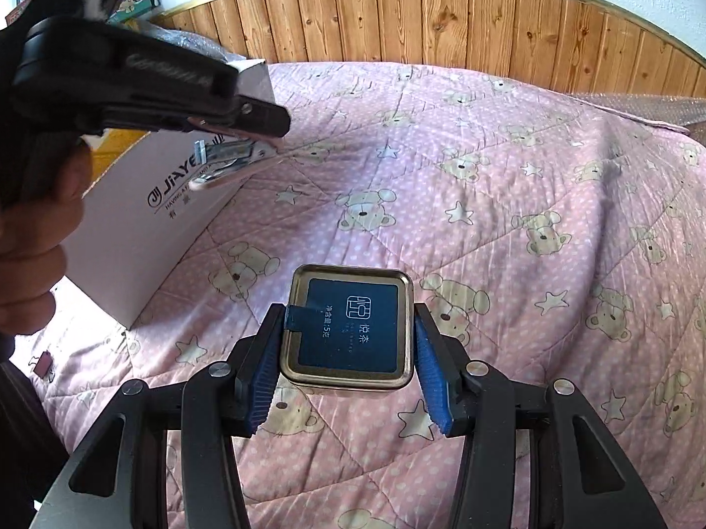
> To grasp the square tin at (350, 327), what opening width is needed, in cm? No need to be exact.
About 5 centimeters.
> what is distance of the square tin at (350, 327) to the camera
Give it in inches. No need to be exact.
About 4 inches.
